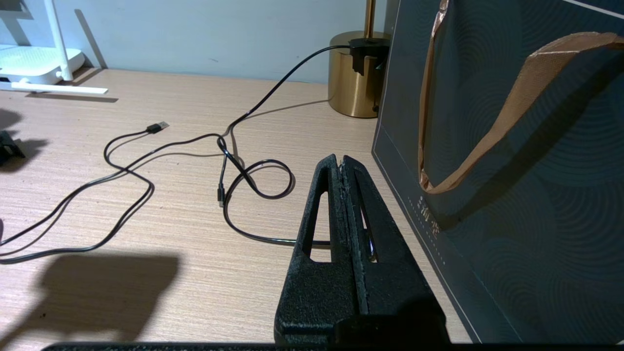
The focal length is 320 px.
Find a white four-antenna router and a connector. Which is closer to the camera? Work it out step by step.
White four-antenna router: at (35, 66), depth ~ 59.9 cm
Connector: at (222, 189), depth ~ 39.9 cm
Compare the depths: 39.9 < 59.9
Answer: connector
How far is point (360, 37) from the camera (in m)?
0.526
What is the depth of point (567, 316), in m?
0.183
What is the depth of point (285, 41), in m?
0.602
